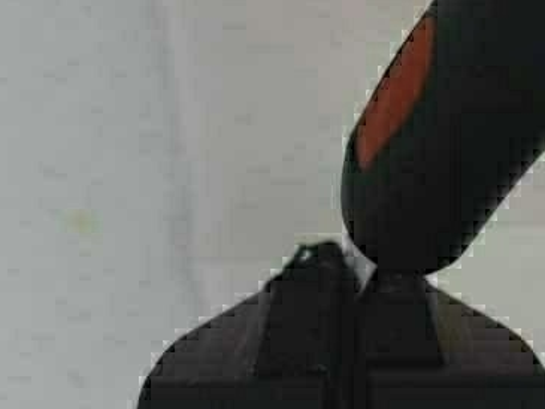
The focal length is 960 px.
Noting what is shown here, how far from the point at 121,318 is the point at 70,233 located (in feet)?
0.14

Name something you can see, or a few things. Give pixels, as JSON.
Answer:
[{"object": "black utensil handle", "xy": [536, 54]}]

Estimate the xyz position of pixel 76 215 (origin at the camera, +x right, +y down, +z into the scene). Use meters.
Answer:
(-0.080, 0.005, 0.406)

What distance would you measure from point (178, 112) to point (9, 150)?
7.8cm

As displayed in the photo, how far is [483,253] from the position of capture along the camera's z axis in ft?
1.17

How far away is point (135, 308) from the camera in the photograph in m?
0.40

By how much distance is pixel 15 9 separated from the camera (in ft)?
1.31

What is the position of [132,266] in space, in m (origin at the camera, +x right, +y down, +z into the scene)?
(-0.057, 0.025, 0.401)

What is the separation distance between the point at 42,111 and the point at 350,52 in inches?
5.24

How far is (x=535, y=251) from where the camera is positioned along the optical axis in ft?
1.15

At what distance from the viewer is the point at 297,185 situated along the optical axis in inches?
14.59

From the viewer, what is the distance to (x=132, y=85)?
389 mm

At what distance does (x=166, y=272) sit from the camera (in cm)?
39.6

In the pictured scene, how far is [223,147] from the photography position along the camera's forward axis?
380 mm

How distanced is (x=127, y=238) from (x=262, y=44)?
0.10 metres
